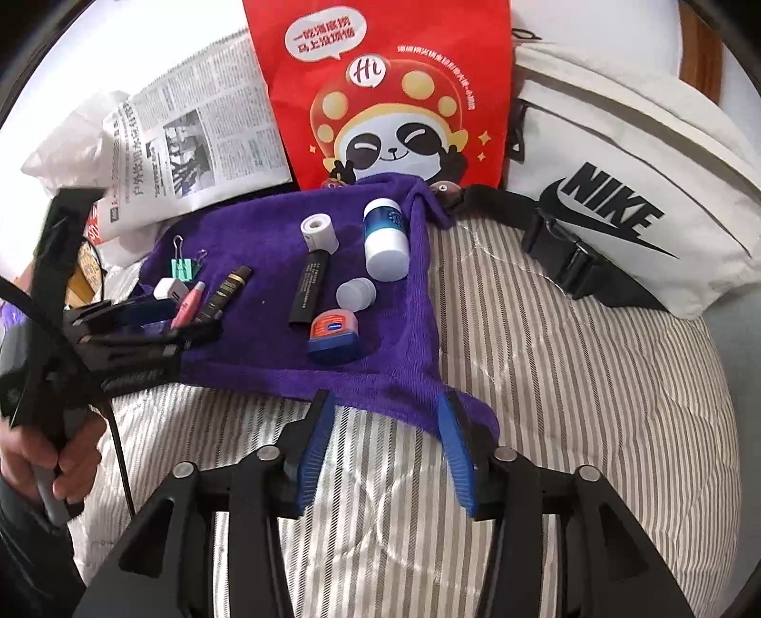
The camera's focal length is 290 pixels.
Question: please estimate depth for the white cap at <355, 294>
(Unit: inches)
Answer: 8.1 in.

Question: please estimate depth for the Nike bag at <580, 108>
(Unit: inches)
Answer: 5.9 in.

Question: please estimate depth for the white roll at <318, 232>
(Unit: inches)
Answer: 9.5 in.

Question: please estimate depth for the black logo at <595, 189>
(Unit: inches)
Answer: 7.2 in.

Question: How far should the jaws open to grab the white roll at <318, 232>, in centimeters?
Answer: Around 2.7 cm across.

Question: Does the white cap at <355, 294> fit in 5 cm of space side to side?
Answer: yes

